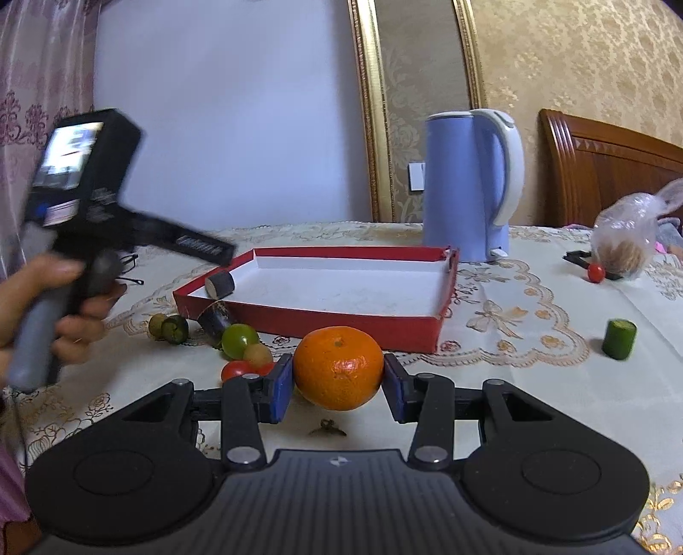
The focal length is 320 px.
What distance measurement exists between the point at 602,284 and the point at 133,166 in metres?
1.585

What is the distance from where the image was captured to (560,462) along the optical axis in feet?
0.147

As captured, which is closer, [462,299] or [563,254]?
[462,299]

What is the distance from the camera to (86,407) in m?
0.210

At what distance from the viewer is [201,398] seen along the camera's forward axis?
86 mm

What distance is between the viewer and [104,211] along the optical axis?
0.153 metres

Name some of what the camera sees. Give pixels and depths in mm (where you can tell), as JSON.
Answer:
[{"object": "mandarin orange", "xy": [338, 367], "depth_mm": 121}, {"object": "cherry tomato", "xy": [236, 369]}, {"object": "green grape", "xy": [239, 340], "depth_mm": 268}]

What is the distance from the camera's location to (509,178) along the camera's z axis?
0.363 metres

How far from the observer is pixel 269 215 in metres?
1.160

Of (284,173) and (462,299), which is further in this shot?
(284,173)

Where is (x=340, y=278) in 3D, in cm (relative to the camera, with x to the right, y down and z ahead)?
(0.4, -1.0, 43.9)

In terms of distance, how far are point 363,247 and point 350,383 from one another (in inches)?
13.65

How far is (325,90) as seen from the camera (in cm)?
97.4

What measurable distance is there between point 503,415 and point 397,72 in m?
1.075

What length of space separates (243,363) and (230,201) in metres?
1.053

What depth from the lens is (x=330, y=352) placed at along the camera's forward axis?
4.94 inches

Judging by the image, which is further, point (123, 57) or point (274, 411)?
point (123, 57)

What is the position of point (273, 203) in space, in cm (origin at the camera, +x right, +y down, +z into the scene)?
(-23.7, -30.4, 114.1)
